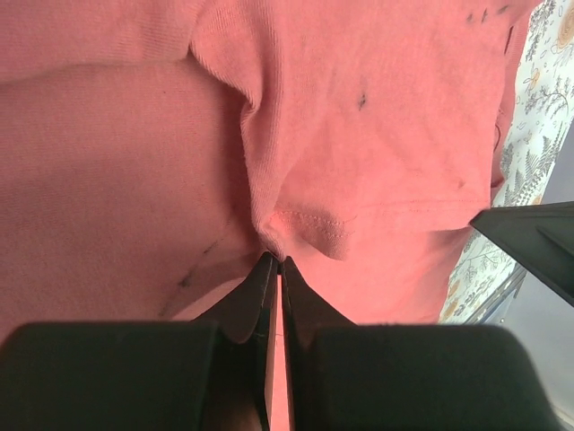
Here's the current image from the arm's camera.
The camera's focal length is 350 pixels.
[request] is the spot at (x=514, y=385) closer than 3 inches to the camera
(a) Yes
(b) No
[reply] (a) Yes
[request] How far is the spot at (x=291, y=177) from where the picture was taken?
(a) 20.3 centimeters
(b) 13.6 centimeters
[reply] (b) 13.6 centimeters
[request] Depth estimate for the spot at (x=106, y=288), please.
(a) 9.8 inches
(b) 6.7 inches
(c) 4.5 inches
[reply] (c) 4.5 inches
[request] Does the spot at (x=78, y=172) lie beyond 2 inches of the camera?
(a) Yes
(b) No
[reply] (a) Yes
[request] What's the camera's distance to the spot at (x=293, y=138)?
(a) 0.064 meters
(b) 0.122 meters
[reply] (b) 0.122 meters
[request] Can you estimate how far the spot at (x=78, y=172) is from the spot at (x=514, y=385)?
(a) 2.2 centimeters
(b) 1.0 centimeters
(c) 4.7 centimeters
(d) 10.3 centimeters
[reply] (d) 10.3 centimeters
